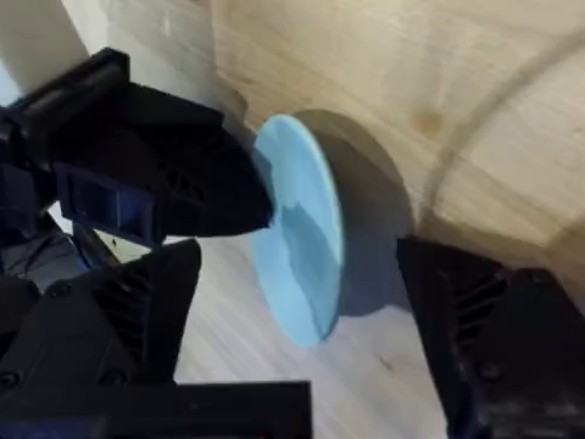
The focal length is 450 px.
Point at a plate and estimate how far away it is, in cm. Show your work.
Position in the image: (302, 244)
Edge pixels: (297, 120), (297, 343)
Span in pixels = 343 - 120 = 223 px
Physical span ≈ 11.3 cm
Depth = focal length * physical span / span in pixels = 450 * 11.3 / 223 = 22.8 cm
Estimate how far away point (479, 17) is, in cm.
15.7
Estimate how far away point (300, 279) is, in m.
0.231
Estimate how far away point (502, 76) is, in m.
0.157
